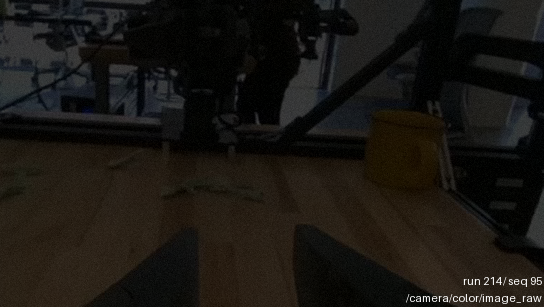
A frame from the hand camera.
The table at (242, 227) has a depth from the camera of 52 cm.
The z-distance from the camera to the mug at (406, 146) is 66 cm.
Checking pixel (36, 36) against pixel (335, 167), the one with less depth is pixel (335, 167).
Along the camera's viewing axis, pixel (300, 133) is 78 cm out.
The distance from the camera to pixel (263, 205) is 58 cm.
